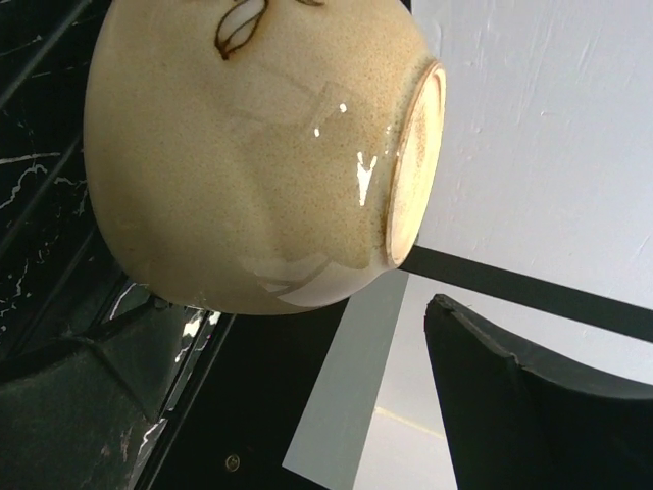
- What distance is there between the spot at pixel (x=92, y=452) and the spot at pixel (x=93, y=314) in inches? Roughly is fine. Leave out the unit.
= 3
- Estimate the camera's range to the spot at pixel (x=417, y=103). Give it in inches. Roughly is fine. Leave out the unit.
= 4
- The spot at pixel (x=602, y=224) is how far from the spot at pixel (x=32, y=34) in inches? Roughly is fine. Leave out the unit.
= 15
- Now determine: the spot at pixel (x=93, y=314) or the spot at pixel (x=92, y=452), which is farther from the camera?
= spot at pixel (x=93, y=314)
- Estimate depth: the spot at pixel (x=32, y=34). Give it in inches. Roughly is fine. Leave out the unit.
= 4
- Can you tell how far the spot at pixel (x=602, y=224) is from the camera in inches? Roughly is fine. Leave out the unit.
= 14
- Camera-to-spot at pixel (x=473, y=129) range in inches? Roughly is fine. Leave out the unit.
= 14
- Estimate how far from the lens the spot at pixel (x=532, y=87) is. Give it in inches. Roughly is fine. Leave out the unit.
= 12
